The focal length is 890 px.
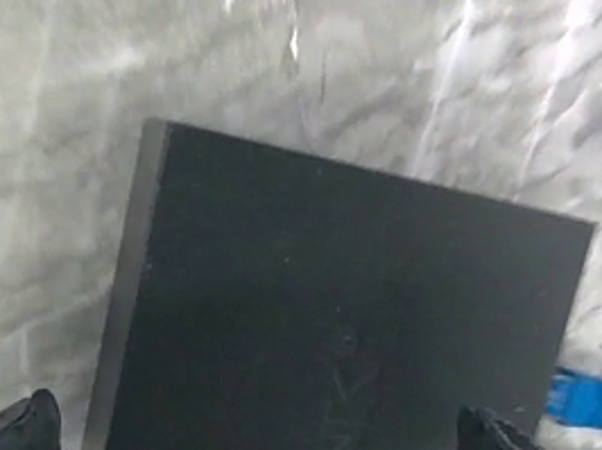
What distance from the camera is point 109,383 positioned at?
0.172 meters

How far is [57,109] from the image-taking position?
0.182 meters

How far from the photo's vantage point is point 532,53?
21.8 cm

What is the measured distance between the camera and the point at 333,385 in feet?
0.598

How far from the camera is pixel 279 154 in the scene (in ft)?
0.565

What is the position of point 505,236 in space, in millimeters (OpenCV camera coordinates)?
(44, 3, 193)

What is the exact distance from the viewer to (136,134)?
0.188 meters

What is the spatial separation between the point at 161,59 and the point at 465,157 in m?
0.076

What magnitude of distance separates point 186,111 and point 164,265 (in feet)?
0.130

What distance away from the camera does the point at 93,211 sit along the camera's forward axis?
187mm

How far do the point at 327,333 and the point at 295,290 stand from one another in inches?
0.46

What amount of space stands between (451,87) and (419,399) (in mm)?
73

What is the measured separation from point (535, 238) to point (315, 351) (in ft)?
0.182

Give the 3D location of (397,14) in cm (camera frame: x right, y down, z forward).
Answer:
(2.1, -4.7, 20.4)

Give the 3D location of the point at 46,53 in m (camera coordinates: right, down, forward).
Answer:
(-0.051, -0.034, 0.180)

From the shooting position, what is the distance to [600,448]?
24.3cm

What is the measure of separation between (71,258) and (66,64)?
40 millimetres

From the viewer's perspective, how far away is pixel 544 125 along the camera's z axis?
0.726ft
